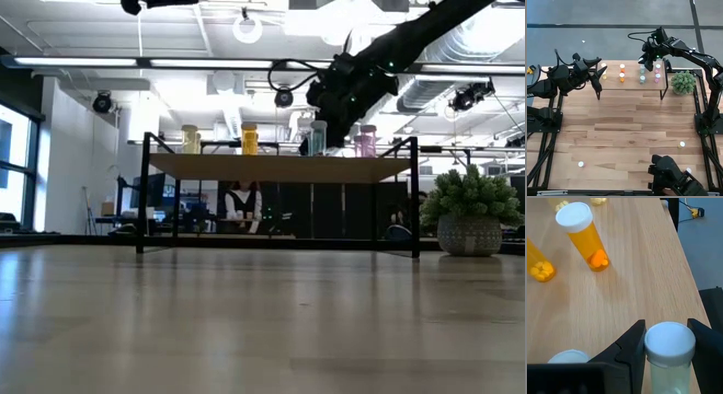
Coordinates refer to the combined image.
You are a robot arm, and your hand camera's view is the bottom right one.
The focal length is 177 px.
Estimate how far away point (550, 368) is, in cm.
3.4
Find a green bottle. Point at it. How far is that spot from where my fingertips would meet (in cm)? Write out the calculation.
Where the fingertips would meet: pixel (668, 326), depth ≈ 10.9 cm
Green bottle: pixel (670, 347), depth ≈ 8.5 cm
Forward = object depth − fingertip depth = 8.5 − 10.9 = -2.4 cm
Right of the fingertips ≈ -0.1 cm
Down from the fingertips ≈ 0.6 cm
Distance = √(forward² + right² + down²) = √((-2.4)² + (-0.1)² + 0.6²) = 2.5 cm
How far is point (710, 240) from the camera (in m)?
1.471
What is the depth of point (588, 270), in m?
0.184
